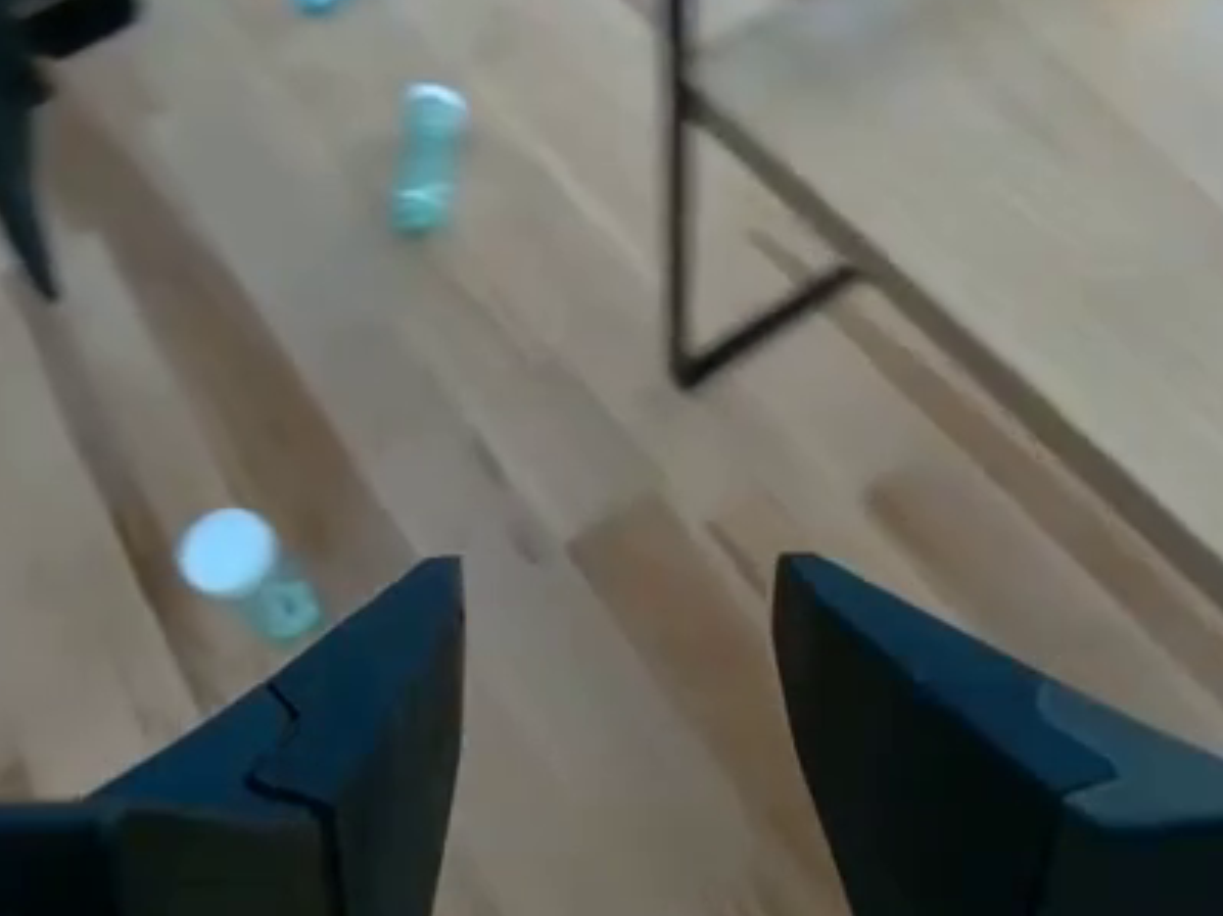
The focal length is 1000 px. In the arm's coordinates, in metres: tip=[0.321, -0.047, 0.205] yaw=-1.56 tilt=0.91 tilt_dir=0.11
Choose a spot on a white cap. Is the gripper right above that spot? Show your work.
White cap: at (225, 556)
Where the gripper would land: (675, 863)
Gap right in the image ≈ -0.124 m
Gap up in the image ≈ 0.075 m
Image right, in the arm's axes = (cos(yaw), sin(yaw)) = (cos(-1.56), sin(-1.56)) = (0.011, -1.000)
Image up, in the arm's axes = (-sin(yaw), cos(yaw)) = (1.000, 0.011)
Move = gap right · image right + gap up · image up = -0.124 · (0.011, -1.000) + 0.075 · (1.000, 0.011) = (0.074, 0.125) m
Goal = tip + move = (0.321, -0.047) + (0.074, 0.125) = (0.395, 0.078) m
Distance to move = √(0.074² + 0.125²) = 0.145 m
Lined up (within 0.02 m)? 0.145 ≥ 0.02, so no
